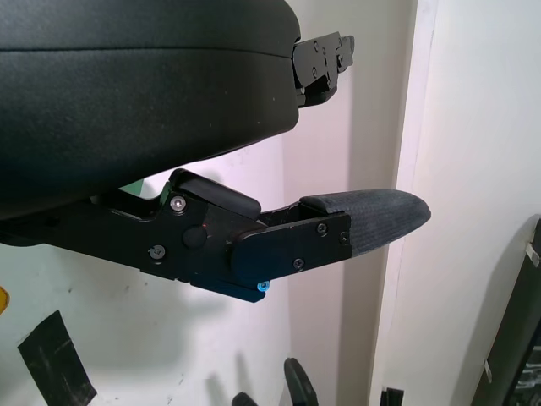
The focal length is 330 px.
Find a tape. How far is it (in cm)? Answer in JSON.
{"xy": [55, 359], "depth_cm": 20.7}
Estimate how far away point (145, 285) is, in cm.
29.7
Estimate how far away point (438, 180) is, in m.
0.603
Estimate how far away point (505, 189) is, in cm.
58.6
